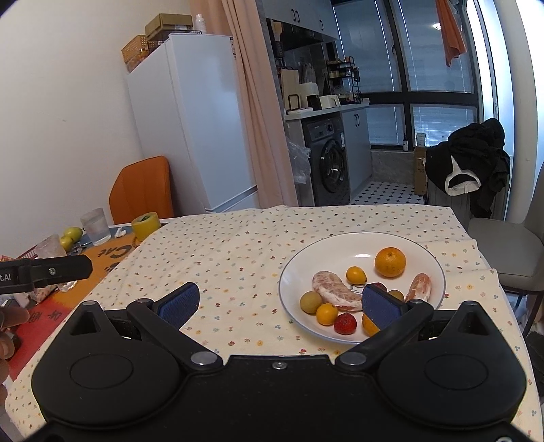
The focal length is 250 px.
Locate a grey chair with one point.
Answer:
[503,235]

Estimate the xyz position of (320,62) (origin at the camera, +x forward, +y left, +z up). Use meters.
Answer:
(2.415, -0.461, 1.841)

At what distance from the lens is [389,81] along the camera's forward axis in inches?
87.16

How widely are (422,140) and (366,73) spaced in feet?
3.14

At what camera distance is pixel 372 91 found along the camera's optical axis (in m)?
2.39

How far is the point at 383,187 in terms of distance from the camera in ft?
8.27

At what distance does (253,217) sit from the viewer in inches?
22.44

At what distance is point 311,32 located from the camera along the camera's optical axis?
1.76m

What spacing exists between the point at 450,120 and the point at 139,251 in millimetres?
2799

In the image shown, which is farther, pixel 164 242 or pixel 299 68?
pixel 299 68

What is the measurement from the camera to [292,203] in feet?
4.89

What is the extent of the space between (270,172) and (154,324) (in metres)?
1.32

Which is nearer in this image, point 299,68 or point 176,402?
point 176,402

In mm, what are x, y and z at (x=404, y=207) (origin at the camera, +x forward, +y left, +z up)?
(508, -273, 38)

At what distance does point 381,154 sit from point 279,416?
2881mm

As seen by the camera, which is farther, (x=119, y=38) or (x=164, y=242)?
(x=119, y=38)

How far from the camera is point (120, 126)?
116.8 centimetres

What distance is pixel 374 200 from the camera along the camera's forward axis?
2297 mm

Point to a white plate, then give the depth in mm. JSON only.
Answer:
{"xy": [432, 269], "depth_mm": 277}
